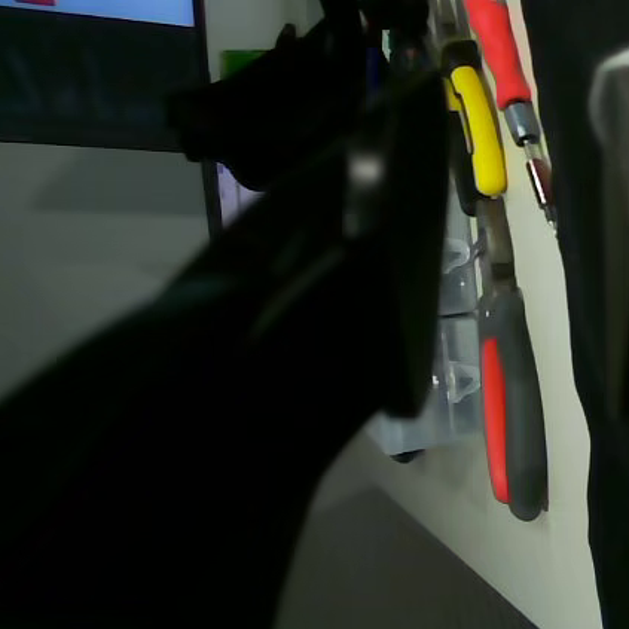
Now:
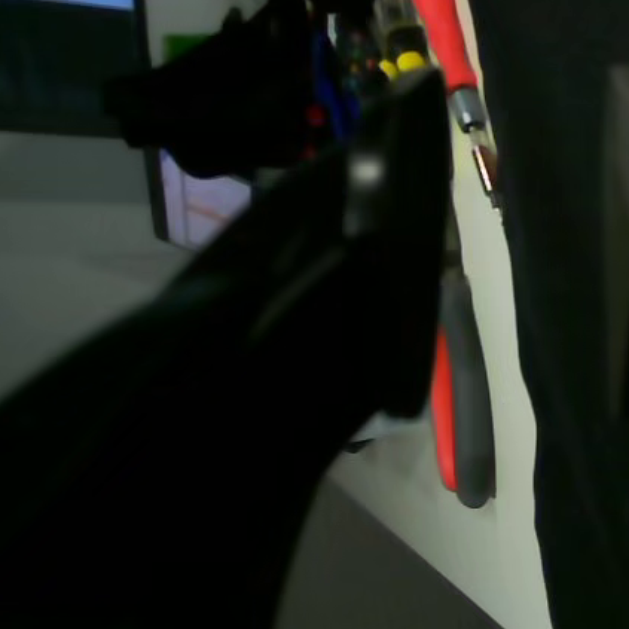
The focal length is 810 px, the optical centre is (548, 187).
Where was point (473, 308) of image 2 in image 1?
[526, 321]
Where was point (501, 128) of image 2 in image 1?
[555, 142]
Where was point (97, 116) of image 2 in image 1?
[159, 130]
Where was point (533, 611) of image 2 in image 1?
[585, 626]
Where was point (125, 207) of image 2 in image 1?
[183, 219]
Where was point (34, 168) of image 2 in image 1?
[98, 181]
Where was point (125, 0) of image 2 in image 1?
[187, 18]
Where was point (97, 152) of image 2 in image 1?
[158, 165]
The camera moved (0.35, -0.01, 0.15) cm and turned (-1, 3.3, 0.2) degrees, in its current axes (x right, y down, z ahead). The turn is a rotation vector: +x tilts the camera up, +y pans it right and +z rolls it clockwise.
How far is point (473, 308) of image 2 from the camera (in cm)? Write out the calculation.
Match in image 1: (526, 321)
Lens distortion: small
With the camera's turn undone = (526, 321) rotated by (1, -3.3, -0.2) degrees = (480, 307)
Parallax in x = 480 - 473 = 7 px, too small to triangulate
Depth by eye ≈ 41.2 cm
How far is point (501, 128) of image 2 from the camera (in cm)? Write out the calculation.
Match in image 1: (555, 142)
Lens distortion: small
With the camera's turn undone = (555, 142) rotated by (1, -3.3, -0.2) degrees = (508, 128)
Parallax in x = 508 - 501 = 7 px, too small to triangulate
Depth by eye ≈ 34.5 cm
